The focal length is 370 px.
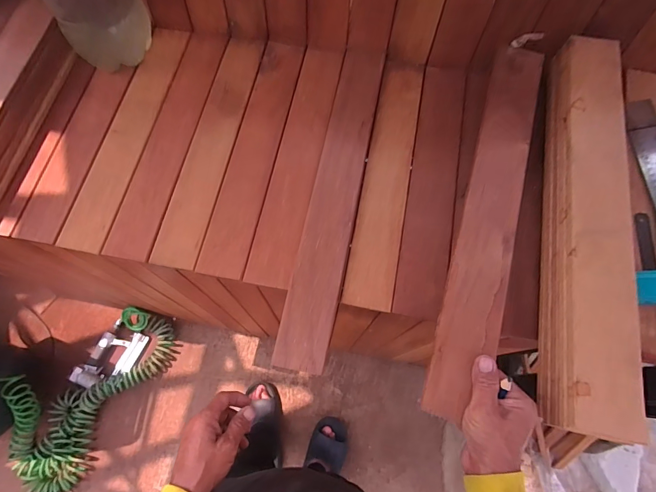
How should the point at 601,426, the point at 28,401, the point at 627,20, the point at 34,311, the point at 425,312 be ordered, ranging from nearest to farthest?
the point at 601,426, the point at 425,312, the point at 627,20, the point at 28,401, the point at 34,311

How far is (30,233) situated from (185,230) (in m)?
0.220

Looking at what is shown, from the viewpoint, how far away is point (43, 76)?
1.837ft

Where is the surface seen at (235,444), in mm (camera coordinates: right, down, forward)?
(-104, 221, 395)

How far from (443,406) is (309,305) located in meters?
0.188

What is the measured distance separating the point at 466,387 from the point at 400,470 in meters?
0.935

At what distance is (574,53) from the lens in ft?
1.759

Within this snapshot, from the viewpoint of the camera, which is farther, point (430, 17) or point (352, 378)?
point (352, 378)

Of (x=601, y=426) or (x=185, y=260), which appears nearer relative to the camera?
(x=601, y=426)

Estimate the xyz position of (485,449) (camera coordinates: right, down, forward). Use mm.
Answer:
(144, 188, 338)

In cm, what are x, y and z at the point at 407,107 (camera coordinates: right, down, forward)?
(12.3, -21.4, 59.8)

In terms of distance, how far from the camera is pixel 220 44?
636 millimetres

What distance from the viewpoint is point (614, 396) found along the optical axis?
36.6 centimetres

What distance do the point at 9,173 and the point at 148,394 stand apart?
0.911 meters

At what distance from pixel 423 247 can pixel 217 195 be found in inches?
11.78

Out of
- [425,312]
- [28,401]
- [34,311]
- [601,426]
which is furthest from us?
[34,311]

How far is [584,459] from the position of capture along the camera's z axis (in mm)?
1116

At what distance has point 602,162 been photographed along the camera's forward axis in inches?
18.45

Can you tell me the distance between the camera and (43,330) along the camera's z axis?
1.272 metres

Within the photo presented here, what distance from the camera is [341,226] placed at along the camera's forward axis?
1.664ft

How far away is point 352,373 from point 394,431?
0.219 meters

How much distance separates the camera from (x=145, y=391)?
1.190m
